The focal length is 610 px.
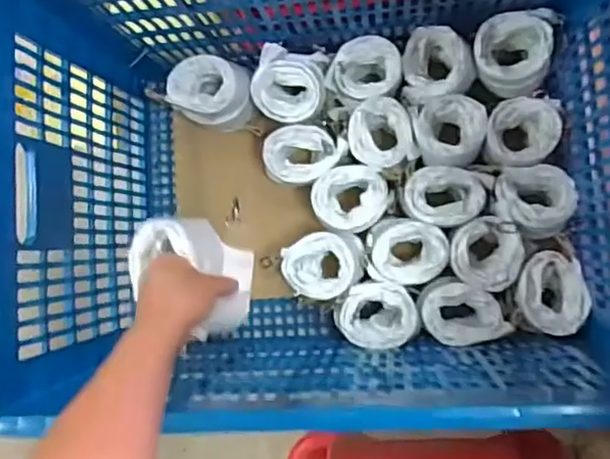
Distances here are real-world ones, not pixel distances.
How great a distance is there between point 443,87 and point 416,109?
49mm

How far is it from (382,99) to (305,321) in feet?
1.18

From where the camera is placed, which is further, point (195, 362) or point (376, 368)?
point (195, 362)

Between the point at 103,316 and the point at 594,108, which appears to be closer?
the point at 594,108

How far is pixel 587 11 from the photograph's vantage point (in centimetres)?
71.4

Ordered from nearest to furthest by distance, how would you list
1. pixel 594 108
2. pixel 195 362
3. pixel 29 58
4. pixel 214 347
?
pixel 29 58
pixel 594 108
pixel 195 362
pixel 214 347

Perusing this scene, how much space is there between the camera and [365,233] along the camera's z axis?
894 mm

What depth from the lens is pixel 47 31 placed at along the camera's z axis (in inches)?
27.99

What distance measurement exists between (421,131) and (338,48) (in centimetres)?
17.0

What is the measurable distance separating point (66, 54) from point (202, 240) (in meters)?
0.36

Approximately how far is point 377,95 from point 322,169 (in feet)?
0.43

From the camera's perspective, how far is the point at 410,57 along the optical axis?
0.84 metres

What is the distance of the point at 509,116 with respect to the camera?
0.84m

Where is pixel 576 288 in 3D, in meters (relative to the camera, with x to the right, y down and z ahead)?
(0.359, 0.077, 0.814)

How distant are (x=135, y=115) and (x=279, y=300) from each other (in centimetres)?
37.7

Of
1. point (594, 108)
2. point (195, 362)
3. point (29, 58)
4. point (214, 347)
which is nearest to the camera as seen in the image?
point (29, 58)

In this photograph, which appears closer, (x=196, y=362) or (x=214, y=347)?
(x=196, y=362)

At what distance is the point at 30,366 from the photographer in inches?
25.34

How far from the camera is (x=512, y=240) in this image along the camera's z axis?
0.83 meters

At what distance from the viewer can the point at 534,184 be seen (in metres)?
0.84

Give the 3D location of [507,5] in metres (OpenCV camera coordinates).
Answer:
(0.260, -0.287, 0.763)

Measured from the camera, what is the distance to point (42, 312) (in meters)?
0.68

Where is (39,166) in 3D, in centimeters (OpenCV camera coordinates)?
(-29.7, -7.1, 67.8)
